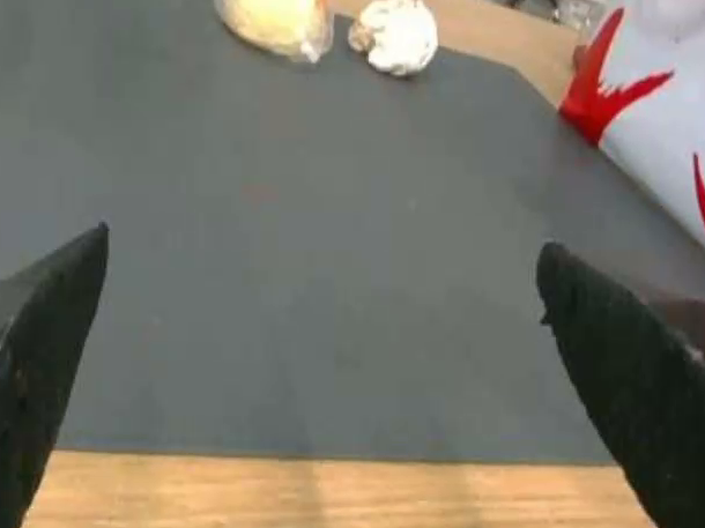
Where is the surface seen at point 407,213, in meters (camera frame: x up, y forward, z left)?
(0.021, 0.316, -0.029)

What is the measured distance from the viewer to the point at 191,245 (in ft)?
0.748

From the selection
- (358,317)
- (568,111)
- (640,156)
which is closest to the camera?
(358,317)

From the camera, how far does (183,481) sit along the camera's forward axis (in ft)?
0.517

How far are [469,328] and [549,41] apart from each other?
641mm

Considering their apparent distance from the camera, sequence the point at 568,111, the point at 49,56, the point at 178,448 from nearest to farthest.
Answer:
the point at 178,448
the point at 49,56
the point at 568,111

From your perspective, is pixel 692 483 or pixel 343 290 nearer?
pixel 692 483

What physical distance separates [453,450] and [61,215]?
16.3 centimetres

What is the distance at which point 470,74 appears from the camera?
1.801 feet

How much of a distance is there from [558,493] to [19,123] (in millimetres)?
251

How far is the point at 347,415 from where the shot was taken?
200 millimetres

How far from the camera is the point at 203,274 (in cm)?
21.9

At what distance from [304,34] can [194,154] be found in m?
0.146

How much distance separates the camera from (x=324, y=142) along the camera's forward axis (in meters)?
0.337

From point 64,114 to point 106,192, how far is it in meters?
0.053

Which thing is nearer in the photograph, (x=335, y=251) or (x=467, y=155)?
(x=335, y=251)

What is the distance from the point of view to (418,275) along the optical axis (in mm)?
278

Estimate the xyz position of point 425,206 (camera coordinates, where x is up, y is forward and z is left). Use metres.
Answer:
(0.024, 0.329, -0.040)

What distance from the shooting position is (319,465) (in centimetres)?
18.1

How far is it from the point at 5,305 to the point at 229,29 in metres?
0.344

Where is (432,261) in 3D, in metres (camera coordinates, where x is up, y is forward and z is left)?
(0.001, 0.291, -0.039)

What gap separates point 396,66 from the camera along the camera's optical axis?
0.458 m
